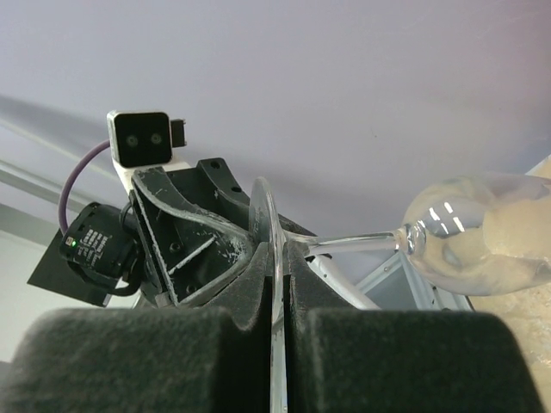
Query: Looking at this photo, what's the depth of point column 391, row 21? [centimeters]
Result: 45.9 cm.
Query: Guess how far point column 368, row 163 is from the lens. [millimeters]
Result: 606 mm.
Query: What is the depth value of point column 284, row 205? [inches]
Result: 27.9 in.
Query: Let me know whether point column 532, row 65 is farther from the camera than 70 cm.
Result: No.
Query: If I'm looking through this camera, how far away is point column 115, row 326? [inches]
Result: 1.3 in.
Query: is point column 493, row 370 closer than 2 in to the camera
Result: Yes.
